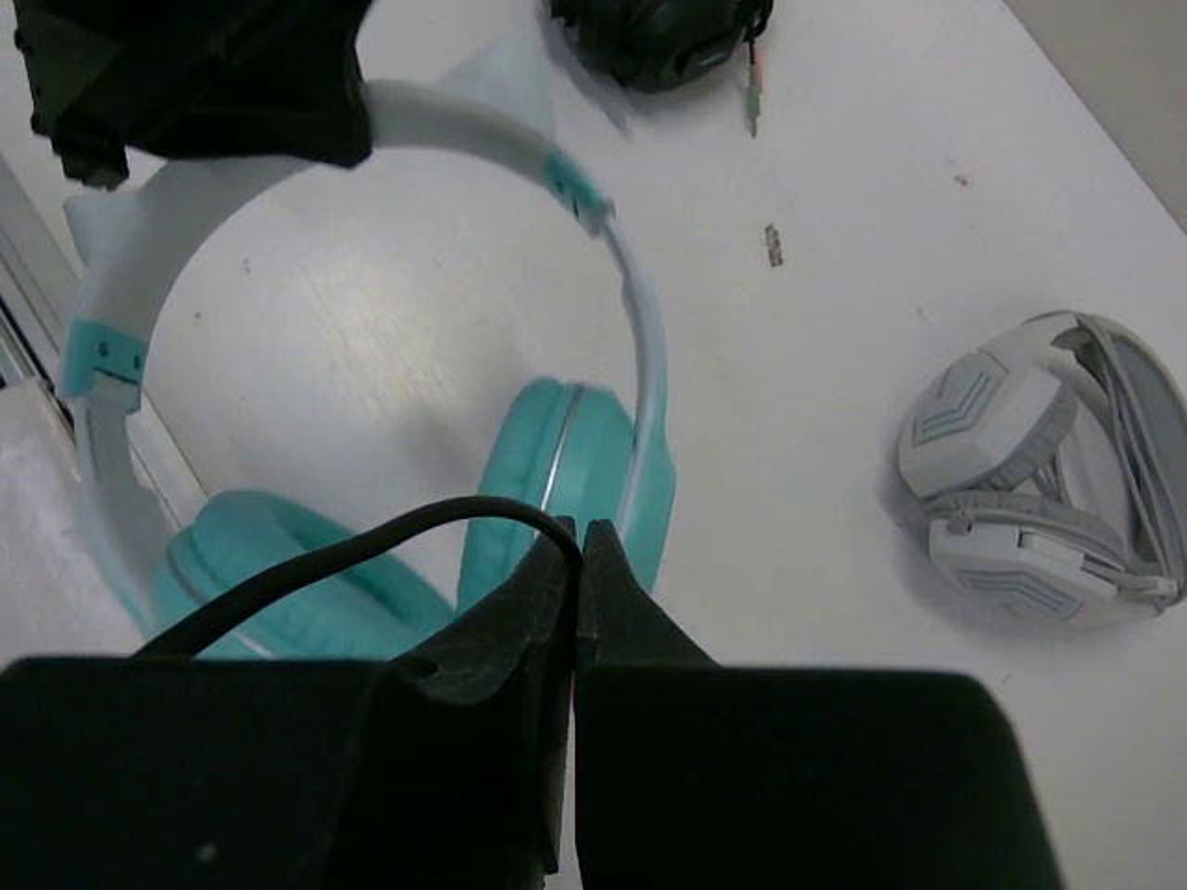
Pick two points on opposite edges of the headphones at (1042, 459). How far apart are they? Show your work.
Actual span ≈ 18.6 cm
Edges: (1042, 316), (1042, 618)
Apparent span = 618 − 316 = 302 px
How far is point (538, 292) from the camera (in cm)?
46.2
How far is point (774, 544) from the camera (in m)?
0.45
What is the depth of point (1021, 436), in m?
0.40
